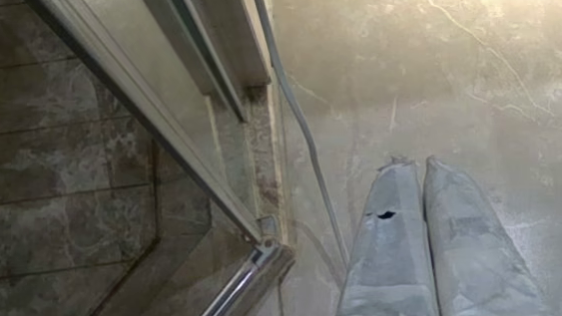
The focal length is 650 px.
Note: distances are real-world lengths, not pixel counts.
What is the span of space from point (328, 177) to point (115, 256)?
208mm

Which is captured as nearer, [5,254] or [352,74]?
[5,254]

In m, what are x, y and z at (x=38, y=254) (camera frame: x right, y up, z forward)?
(-0.217, -0.088, 0.599)

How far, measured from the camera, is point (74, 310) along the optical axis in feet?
1.890

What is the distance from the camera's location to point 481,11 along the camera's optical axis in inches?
26.57

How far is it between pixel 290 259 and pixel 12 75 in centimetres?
32.5

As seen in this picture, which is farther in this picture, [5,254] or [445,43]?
[445,43]

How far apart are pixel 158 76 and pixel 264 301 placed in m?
0.302

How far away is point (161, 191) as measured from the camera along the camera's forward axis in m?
0.627

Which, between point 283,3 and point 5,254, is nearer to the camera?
point 5,254

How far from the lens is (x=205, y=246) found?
22.78 inches

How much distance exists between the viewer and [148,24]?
0.368 metres

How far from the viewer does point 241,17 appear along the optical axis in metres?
0.519

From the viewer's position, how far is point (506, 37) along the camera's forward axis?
2.168ft

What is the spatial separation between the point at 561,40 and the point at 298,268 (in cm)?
35.6

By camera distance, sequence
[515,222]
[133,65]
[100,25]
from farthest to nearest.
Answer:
[515,222], [133,65], [100,25]

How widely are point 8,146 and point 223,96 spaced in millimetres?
226

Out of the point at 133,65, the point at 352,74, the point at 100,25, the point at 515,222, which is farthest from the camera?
the point at 352,74

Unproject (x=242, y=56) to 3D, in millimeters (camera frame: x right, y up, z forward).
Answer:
(-35, 85, 570)

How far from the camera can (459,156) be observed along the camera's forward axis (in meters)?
0.624

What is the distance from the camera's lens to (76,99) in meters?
0.660

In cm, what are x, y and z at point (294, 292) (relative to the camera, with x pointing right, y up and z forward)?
(0.9, -12.5, 59.3)

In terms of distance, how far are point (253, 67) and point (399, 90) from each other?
156 millimetres
